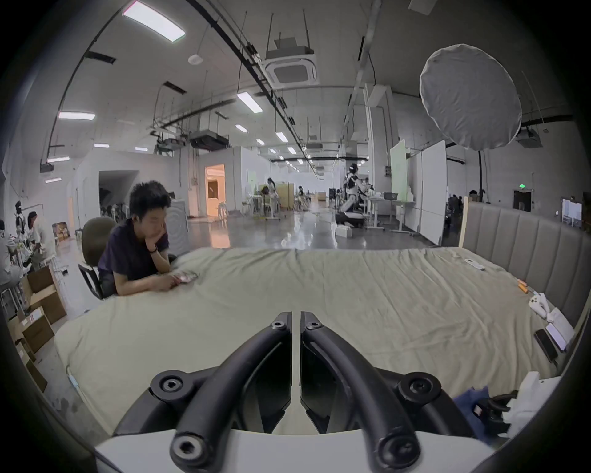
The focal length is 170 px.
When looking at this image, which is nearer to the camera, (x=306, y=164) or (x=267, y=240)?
(x=267, y=240)

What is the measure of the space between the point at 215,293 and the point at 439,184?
10.644ft

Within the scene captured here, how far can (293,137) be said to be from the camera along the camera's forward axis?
6.837 meters

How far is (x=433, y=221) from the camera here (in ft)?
7.925

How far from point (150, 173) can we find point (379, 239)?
766.2 cm

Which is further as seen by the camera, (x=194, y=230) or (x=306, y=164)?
(x=306, y=164)

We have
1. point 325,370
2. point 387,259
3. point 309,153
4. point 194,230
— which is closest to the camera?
point 325,370

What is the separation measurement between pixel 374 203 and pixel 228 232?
3860 millimetres

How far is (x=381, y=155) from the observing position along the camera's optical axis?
5015mm

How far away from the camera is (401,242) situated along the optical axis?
9.058 ft

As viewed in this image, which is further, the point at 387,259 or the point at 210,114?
the point at 210,114

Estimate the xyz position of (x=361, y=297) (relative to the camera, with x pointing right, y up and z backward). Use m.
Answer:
(0.223, -0.204, -0.545)

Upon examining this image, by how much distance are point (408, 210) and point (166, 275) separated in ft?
14.810

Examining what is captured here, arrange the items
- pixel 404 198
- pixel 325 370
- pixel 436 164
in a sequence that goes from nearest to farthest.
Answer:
pixel 325 370, pixel 436 164, pixel 404 198

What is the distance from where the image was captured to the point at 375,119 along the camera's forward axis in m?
4.745

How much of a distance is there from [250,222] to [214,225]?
3.675 ft

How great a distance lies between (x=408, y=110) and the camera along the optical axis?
15.413ft

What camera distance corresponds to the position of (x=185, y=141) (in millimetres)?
5639

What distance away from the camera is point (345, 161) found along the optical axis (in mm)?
6450

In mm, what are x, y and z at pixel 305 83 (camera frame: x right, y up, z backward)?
(194, 3171, -2695)

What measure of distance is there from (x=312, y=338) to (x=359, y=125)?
7622 mm

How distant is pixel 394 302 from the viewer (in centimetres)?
49.5

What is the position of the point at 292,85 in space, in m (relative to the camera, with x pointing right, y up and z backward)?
(-0.073, 3.163, -2.748)
